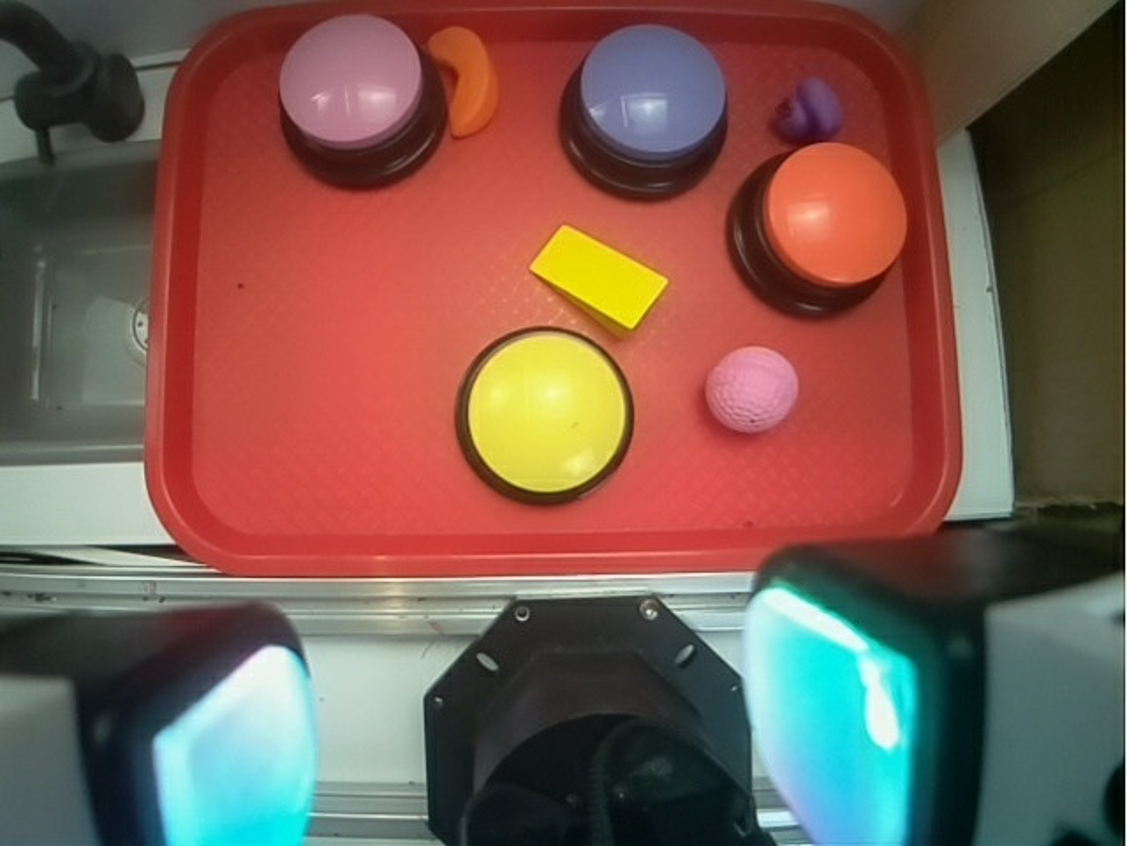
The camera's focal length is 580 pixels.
camera-to-pink ball distance (inches):
10.0
the pink ball_width (inches):
1.6
the red tray range from camera (inches):
11.7
depth to the yellow button (inches):
10.1
